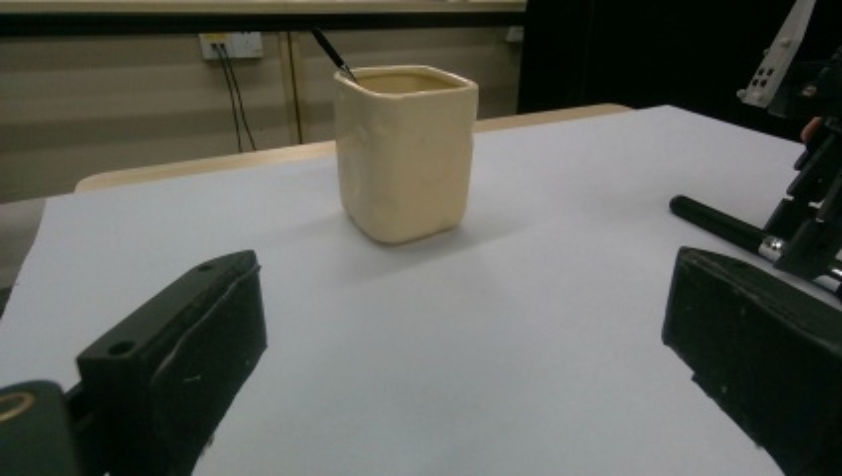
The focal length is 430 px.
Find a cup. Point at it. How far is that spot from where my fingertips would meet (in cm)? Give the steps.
Where the fingertips would meet: at (458, 266), depth ≈ 11.4 cm
Cup: at (404, 118), depth ≈ 25.8 cm
Ahead = object depth - fingertip depth = 25.8 - 11.4 = 14.4 cm
Right of the fingertips ≈ -2.0 cm
Down from the fingertips ≈ -7.9 cm
Straight-line distance = √(ahead² + right² + down²) = √(14.4² + (-2.0)² + (-7.9)²) = 16.5 cm
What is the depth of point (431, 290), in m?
0.273
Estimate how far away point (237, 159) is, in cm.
49.1
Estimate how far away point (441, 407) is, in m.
0.201
